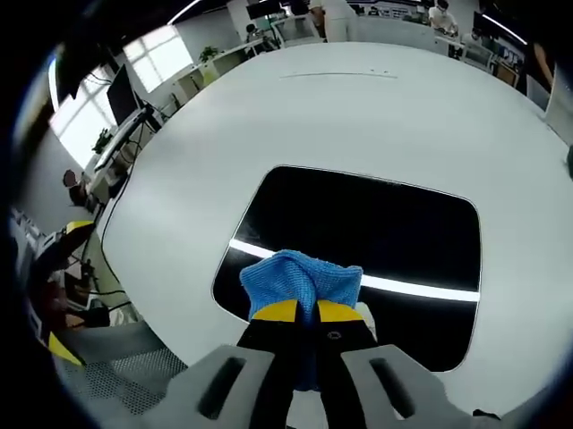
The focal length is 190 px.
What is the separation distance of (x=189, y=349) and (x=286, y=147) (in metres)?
0.257

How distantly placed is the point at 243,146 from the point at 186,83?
15.712ft

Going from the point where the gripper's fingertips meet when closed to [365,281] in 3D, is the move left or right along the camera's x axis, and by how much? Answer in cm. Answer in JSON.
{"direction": "right", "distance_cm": 4.0}

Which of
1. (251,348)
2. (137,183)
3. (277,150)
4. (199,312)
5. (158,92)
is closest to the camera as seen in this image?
(251,348)

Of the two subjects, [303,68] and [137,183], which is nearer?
[137,183]

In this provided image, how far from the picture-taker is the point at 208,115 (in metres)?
0.361

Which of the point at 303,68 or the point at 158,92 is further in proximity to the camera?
the point at 158,92

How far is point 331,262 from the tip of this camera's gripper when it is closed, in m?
0.029

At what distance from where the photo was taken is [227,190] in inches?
8.37

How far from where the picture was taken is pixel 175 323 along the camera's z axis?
5.69 inches

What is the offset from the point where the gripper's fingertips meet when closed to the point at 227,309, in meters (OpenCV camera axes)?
(-0.070, 0.024, 0.013)

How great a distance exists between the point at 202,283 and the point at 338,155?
197 mm

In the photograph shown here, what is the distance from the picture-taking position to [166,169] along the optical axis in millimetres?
290

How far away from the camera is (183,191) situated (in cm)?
23.8

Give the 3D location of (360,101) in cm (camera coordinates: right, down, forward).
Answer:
(10.4, -18.9, 25.1)

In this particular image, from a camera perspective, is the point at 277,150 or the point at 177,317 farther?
the point at 277,150

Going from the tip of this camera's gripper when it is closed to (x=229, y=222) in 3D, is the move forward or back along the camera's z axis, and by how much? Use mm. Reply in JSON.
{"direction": "forward", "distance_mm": 61}

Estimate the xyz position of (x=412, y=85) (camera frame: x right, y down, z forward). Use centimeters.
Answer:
(24.3, -27.7, 26.5)

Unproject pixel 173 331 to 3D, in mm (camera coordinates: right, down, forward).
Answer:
(-131, 121, 141)

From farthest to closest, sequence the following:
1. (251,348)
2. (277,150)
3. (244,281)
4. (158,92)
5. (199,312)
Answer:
(158,92) → (277,150) → (199,312) → (244,281) → (251,348)

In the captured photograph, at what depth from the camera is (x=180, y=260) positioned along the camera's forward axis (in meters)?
0.181

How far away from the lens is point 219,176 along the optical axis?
0.755ft

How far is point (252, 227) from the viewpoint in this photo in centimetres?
17.4

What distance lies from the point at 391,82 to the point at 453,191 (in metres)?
0.288

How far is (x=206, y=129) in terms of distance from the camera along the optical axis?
0.321 metres

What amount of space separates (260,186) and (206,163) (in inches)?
4.89

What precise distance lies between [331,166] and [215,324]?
0.639 ft
